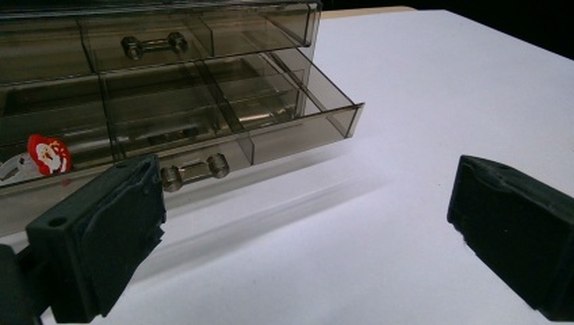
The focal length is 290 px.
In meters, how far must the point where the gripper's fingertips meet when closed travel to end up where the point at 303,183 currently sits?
0.109

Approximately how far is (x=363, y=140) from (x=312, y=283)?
14.4 centimetres

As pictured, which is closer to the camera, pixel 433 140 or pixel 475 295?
pixel 475 295

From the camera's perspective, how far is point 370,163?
24.4 cm

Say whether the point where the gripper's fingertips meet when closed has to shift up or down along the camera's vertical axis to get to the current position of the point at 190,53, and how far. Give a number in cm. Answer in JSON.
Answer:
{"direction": "up", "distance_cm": 7.1}

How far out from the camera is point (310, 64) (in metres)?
0.234

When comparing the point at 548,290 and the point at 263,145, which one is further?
the point at 263,145

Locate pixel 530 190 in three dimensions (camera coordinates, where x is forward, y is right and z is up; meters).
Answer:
(0.070, 0.058, -0.007)

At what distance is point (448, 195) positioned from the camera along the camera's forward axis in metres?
0.225

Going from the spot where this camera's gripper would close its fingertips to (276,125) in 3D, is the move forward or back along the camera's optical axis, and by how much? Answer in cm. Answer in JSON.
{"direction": "forward", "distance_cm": 5.5}

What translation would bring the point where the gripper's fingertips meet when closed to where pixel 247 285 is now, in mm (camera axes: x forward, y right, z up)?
(49, -32, -65)

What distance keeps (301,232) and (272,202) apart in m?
0.030

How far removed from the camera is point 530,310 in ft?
0.545

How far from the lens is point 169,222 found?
18.4 cm

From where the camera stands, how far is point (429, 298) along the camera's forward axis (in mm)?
166

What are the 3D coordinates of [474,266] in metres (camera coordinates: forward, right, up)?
(0.184, 0.118, -0.065)

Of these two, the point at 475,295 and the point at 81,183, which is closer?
the point at 81,183

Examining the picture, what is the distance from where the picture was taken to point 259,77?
0.765ft

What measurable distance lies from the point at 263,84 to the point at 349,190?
10.7 centimetres

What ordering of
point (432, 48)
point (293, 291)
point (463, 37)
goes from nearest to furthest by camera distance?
point (293, 291)
point (432, 48)
point (463, 37)

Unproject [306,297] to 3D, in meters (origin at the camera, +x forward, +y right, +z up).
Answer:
(0.159, 0.011, -0.073)

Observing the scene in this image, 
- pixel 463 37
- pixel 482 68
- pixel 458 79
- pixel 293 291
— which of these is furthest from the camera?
pixel 463 37

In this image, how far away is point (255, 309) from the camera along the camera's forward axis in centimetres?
15.2

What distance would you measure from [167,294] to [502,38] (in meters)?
0.667

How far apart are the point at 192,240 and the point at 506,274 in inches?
6.05

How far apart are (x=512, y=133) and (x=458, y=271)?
202 millimetres

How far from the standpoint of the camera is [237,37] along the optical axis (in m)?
0.194
